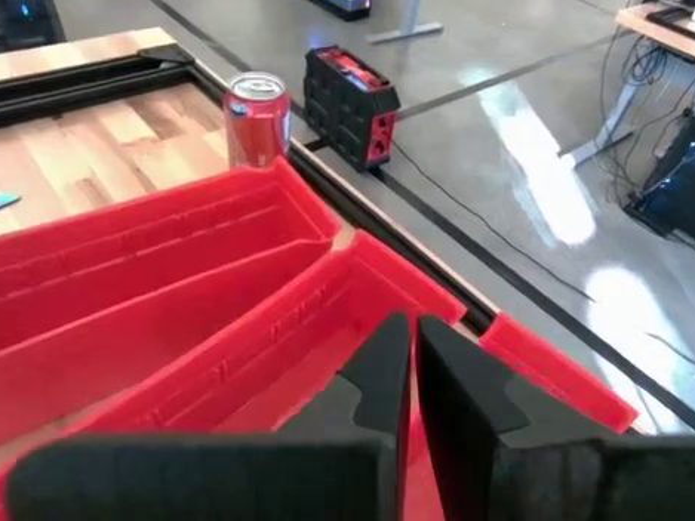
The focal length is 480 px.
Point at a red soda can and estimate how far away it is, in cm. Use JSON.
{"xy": [258, 99], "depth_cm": 45.7}
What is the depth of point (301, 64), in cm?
284.8
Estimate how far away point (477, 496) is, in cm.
6.6
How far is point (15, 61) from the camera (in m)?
0.662
